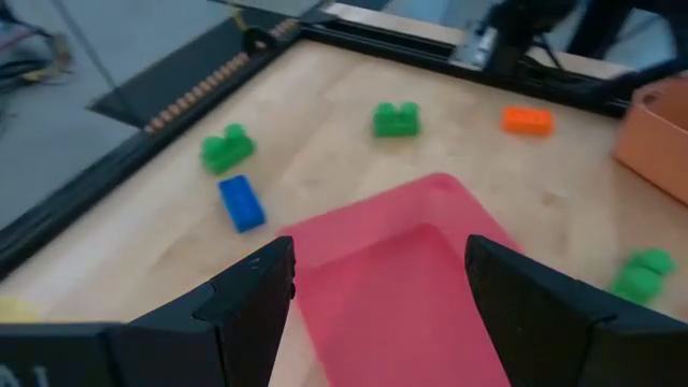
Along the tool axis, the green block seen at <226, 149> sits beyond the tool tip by 315mm.
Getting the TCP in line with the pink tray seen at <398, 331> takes 34mm right and 159mm down.
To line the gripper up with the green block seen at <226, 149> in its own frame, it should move 156mm left and 34mm down.
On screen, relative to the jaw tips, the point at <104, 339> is lower.
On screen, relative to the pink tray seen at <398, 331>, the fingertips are higher.
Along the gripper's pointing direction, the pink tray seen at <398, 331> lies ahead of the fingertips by 148mm.
